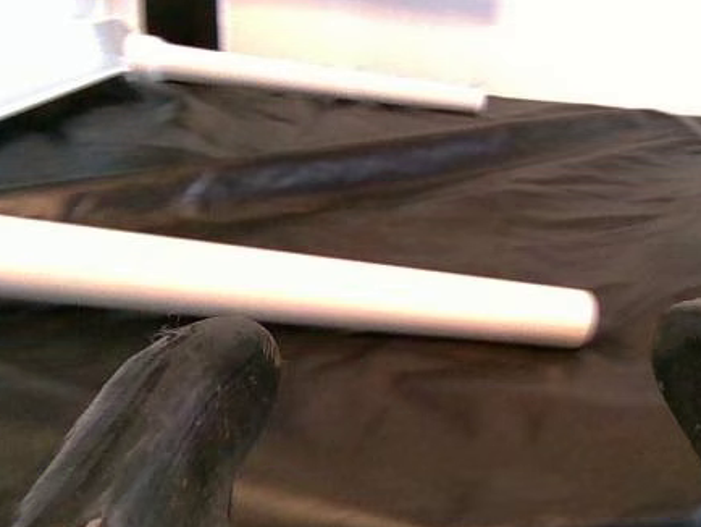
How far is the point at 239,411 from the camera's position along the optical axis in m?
0.084

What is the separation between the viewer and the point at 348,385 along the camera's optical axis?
22.4 cm

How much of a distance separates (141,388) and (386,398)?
15.2 cm

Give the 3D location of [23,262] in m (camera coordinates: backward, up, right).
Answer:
(-0.261, 0.000, -0.124)

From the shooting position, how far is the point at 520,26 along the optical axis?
2.692ft

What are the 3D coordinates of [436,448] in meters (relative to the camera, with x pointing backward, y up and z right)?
(-0.194, -0.056, 0.026)

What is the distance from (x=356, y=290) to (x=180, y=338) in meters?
0.173

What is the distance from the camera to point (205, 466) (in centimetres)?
7.5

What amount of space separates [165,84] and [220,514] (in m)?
0.676

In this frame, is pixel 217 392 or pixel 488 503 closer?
pixel 217 392

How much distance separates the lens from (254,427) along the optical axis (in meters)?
0.091

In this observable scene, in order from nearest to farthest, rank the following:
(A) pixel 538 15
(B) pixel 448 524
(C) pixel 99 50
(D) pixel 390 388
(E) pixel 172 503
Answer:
1. (E) pixel 172 503
2. (B) pixel 448 524
3. (D) pixel 390 388
4. (C) pixel 99 50
5. (A) pixel 538 15

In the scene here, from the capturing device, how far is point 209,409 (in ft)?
0.246

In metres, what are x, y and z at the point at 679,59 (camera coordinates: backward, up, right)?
(-0.793, 0.259, 0.415)

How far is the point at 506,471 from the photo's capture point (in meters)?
0.185

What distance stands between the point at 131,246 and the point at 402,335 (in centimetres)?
11.2

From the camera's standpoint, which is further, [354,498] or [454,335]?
[454,335]

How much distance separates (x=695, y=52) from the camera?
0.788 meters

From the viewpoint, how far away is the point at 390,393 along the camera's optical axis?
0.724 feet

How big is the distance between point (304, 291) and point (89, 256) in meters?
0.083

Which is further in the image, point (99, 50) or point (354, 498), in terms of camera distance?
point (99, 50)

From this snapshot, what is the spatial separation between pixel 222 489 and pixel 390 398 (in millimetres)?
141

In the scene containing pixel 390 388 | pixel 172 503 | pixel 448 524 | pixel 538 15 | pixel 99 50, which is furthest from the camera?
pixel 538 15
